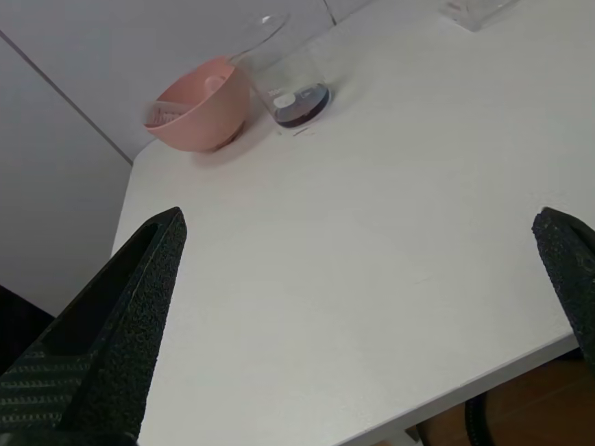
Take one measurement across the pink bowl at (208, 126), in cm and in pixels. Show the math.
Real span ≈ 12.7 cm
Edge pixels: (169, 145), (242, 71)
Span in pixels = √((242 − 169)² + (145 − 71)²) = 104 px
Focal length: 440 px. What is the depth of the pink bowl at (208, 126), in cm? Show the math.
Depth = focal length × real span ÷ span in pixels = 440 × 12.7 ÷ 104 = 53.7 cm
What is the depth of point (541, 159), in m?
0.313
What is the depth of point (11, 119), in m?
0.665
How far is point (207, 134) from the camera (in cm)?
53.8
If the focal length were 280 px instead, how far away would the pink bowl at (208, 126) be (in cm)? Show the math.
Depth = focal length × real span ÷ span in pixels = 280 × 12.7 ÷ 104 = 34.2 cm
